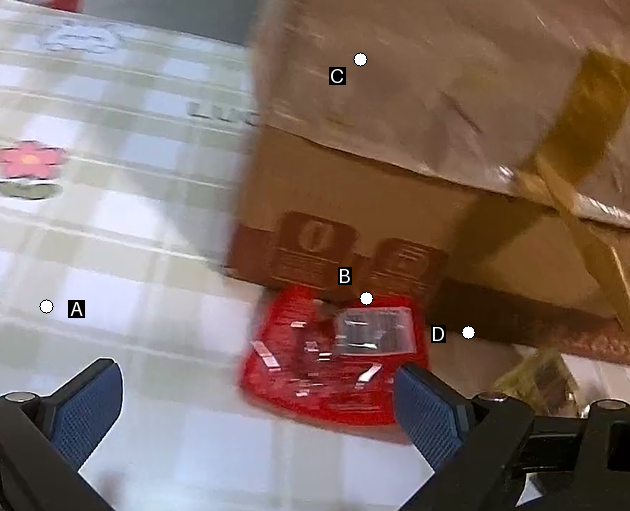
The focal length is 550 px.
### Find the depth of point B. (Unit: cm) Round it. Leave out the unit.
26

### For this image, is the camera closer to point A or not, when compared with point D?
Yes.

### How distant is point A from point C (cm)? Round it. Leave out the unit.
16

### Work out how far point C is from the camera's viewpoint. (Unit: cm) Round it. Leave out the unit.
18

